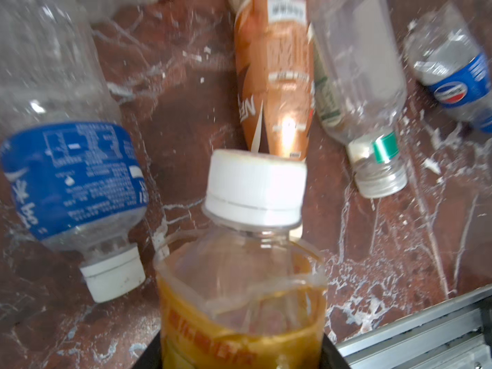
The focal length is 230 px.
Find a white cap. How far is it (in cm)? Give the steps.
Position in the image: (256, 190)
Edges: (207, 183), (303, 197)
Apparent span = √((303 - 207)² + (197 - 183)²) = 97 px
True span ≈ 3.3 cm
Depth = focal length × true span / apparent span = 230 × 3.3 / 97 = 7.8 cm
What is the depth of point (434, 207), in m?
0.274
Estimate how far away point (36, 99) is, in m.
0.111
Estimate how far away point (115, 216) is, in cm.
12.3
